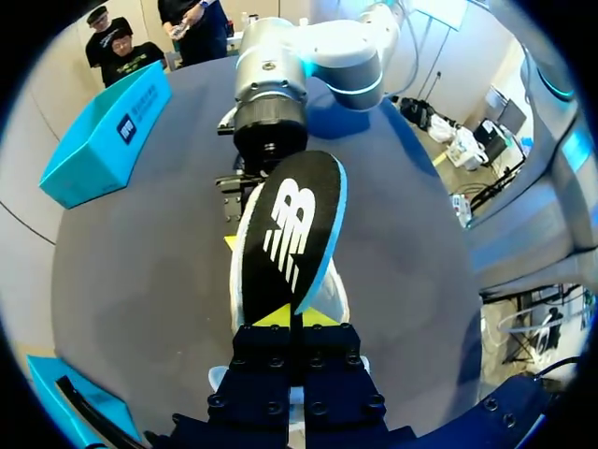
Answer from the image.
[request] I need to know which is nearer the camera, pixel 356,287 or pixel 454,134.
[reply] Pixel 356,287.
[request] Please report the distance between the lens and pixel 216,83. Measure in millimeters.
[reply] 430 mm.
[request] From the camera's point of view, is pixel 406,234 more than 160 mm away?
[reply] Yes.
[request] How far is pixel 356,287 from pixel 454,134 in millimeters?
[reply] 2251 mm.
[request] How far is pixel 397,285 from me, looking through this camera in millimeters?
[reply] 239 mm.
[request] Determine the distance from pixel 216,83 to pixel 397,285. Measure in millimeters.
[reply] 659 mm.
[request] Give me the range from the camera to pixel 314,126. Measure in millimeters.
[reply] 350 mm.
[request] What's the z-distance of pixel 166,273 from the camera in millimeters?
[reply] 227 mm.
